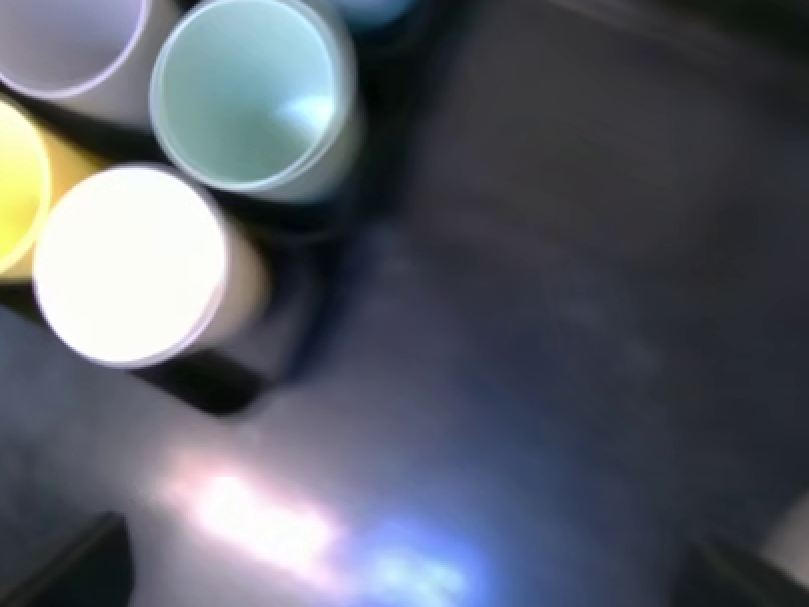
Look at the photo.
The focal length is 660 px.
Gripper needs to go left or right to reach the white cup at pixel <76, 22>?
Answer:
left
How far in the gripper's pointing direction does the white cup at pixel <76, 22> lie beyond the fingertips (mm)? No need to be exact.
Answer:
218
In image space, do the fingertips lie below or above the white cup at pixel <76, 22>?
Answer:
below
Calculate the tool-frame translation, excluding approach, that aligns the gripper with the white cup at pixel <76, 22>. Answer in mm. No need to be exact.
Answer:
140 to the left, 59 up
